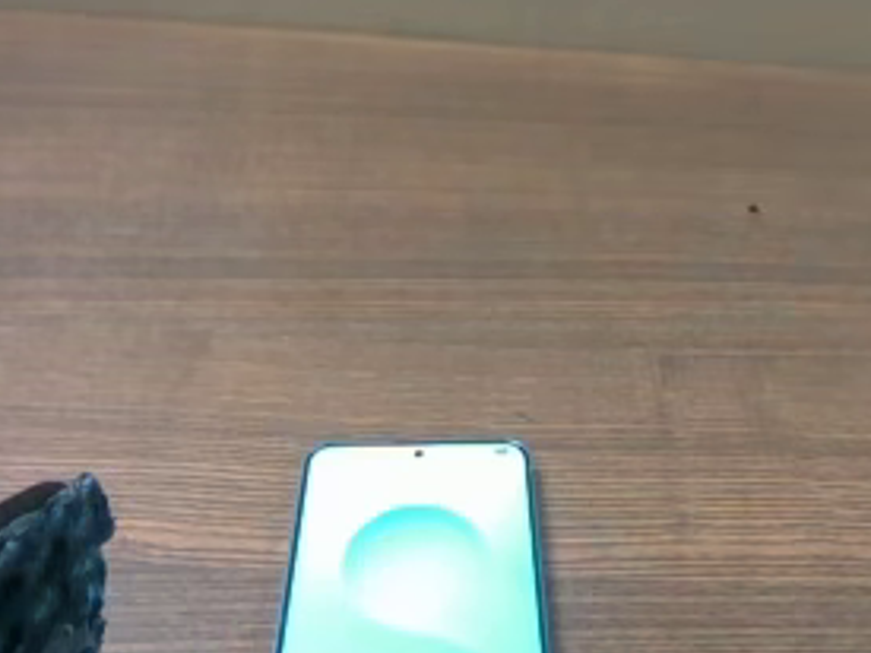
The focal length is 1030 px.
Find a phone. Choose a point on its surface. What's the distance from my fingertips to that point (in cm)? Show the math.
Where the fingertips would meet: at (584, 541), depth ≈ 9.5 cm
Phone: at (413, 635), depth ≈ 26.5 cm
Ahead = object depth − fingertip depth = 26.5 − 9.5 = 17.0 cm
Right of the fingertips ≈ -4.6 cm
Down from the fingertips ≈ 8.5 cm
Distance = √(ahead² + right² + down²) = √(17.0² + (-4.6)² + 8.5²) = 19.6 cm
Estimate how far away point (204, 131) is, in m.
0.493
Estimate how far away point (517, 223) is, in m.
0.454
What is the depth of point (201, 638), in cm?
26.6
